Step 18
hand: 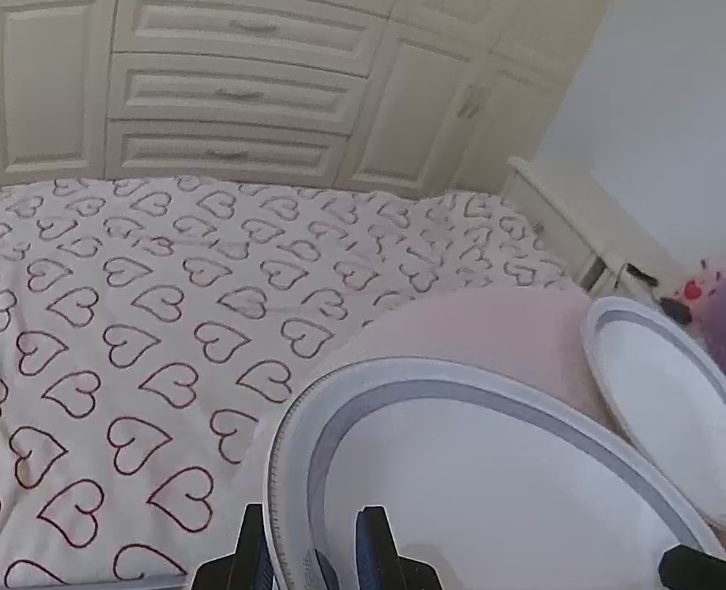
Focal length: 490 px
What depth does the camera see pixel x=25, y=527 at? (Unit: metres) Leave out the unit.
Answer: 0.45
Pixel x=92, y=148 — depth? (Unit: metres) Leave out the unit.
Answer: 1.31
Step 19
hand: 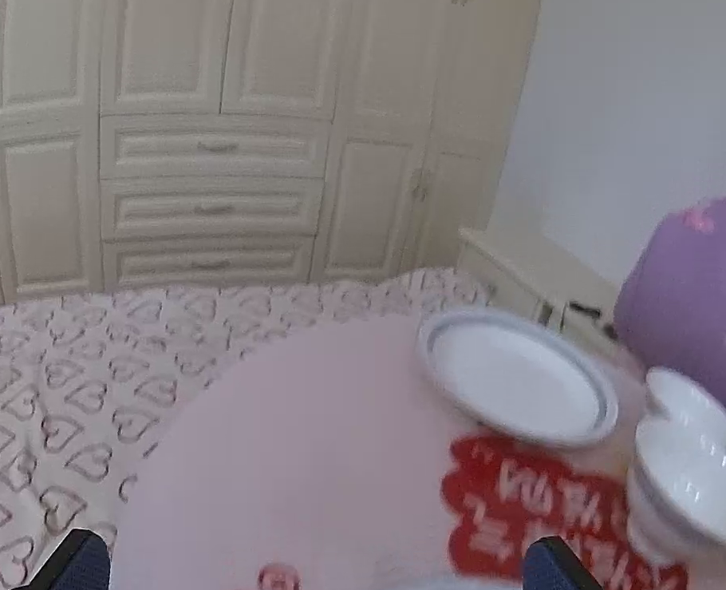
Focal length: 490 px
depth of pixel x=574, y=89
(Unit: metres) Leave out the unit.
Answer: 1.78
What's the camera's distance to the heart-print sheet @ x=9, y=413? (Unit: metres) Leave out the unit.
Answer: 0.80
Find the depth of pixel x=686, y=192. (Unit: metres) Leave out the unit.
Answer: 1.39
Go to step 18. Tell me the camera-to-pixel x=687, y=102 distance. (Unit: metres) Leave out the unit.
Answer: 1.37
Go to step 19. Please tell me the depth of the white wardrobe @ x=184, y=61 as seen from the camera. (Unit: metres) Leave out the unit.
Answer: 1.43
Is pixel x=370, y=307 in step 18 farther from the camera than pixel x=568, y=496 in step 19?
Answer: yes
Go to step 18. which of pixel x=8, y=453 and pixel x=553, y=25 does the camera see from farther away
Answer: pixel x=553, y=25
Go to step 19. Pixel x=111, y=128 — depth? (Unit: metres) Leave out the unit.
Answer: 1.43
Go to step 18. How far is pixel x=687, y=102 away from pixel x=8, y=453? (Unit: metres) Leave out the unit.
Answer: 1.99
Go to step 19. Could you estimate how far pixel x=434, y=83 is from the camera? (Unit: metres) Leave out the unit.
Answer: 1.79
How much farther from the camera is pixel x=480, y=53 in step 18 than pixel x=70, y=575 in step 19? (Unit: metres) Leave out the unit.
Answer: 1.42
